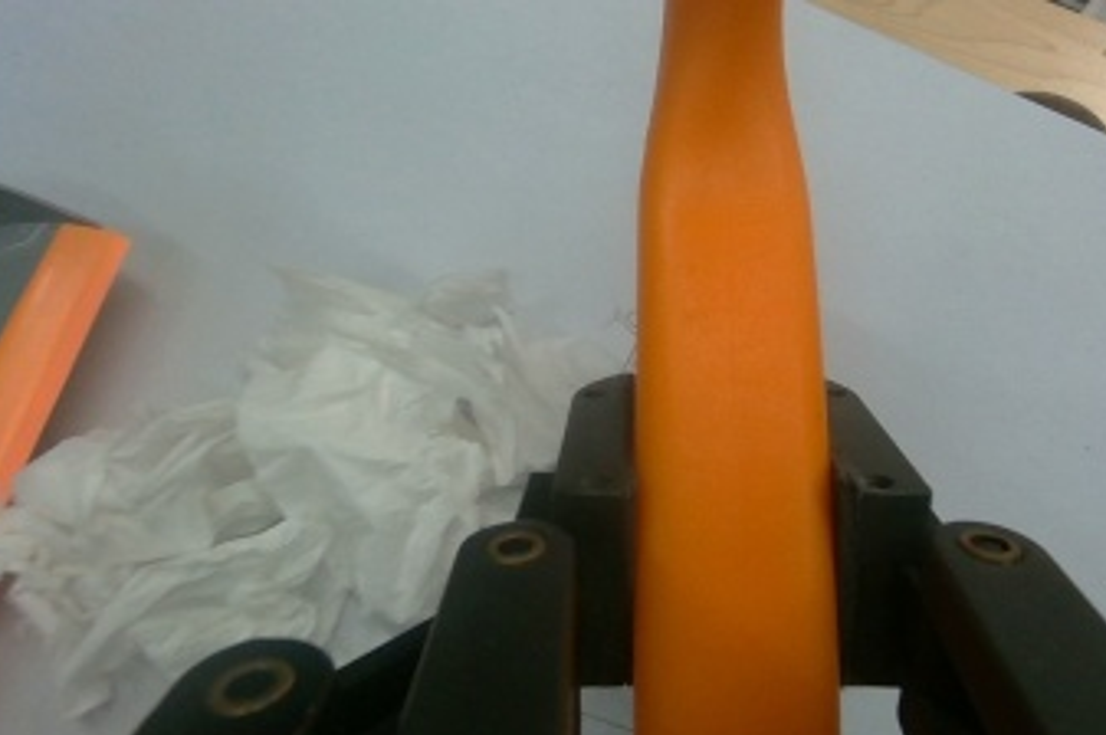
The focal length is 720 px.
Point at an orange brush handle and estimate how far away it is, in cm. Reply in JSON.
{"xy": [736, 667], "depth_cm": 7.4}
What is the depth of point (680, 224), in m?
0.09
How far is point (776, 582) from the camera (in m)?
0.08
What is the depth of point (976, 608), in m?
0.06
